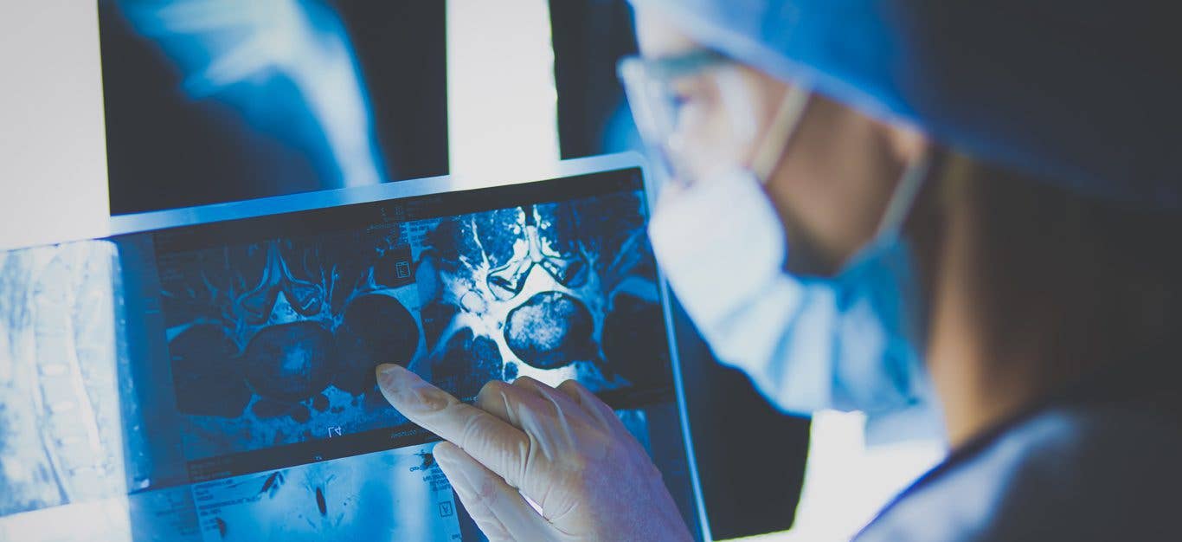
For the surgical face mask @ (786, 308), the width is 16.2 centimetres.
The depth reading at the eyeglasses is 36.5 centimetres.
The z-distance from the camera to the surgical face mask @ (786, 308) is 37.6 centimetres.
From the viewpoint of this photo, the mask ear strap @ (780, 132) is 36.9 centimetres away.
